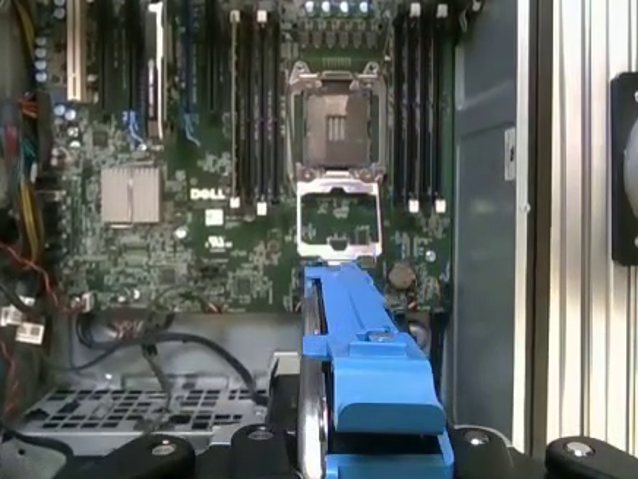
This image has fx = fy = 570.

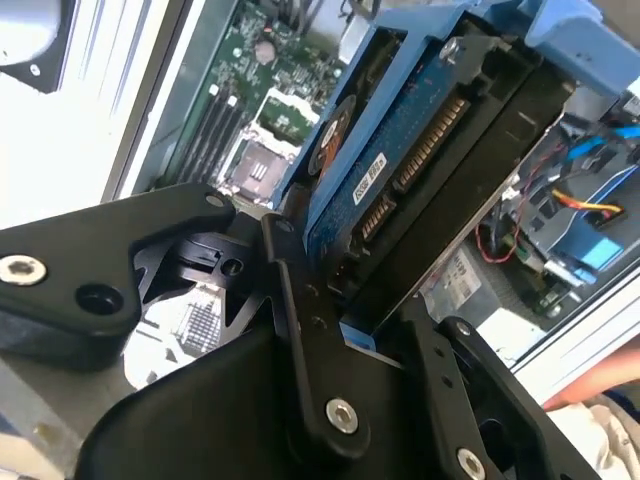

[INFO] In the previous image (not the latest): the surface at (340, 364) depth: 0.11 metres
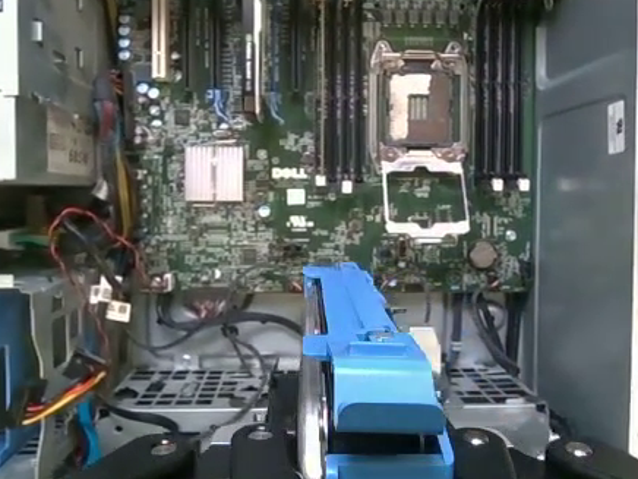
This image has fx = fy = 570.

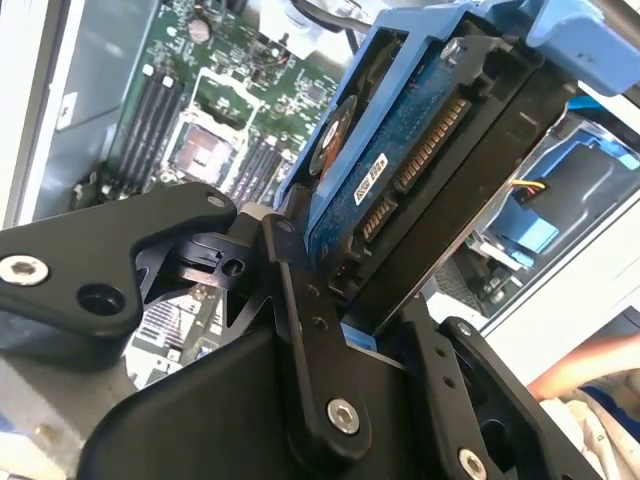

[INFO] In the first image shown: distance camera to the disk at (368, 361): 0.11 metres
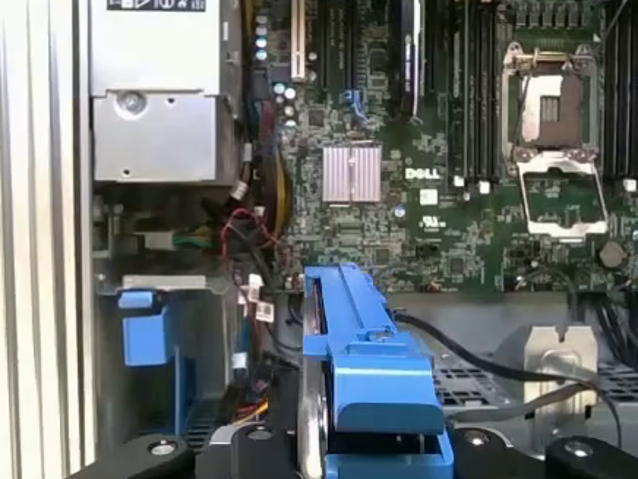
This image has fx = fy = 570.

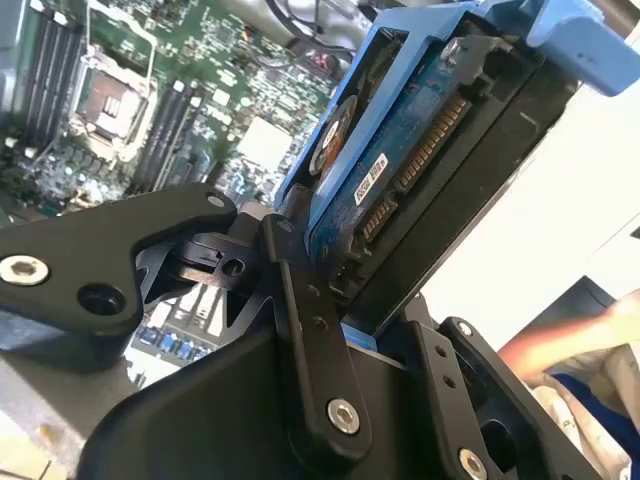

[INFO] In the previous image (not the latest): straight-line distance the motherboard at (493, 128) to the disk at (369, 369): 0.38 metres
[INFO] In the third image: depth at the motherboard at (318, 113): 0.44 metres
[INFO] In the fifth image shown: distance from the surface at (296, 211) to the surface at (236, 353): 0.13 metres
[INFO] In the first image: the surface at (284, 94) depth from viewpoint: 0.44 metres
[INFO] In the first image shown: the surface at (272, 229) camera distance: 0.45 metres
